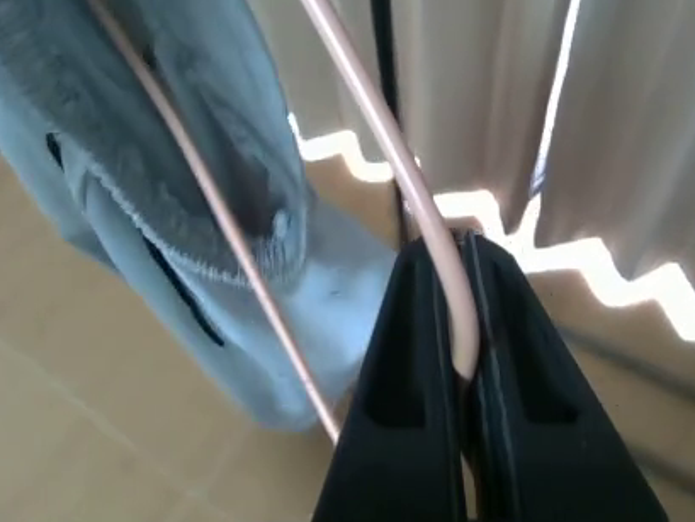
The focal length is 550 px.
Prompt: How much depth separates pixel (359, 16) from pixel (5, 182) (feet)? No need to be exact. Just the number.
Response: 2

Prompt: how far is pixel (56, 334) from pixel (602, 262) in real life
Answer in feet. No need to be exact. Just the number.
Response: 4

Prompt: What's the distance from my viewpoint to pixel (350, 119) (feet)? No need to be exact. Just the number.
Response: 4

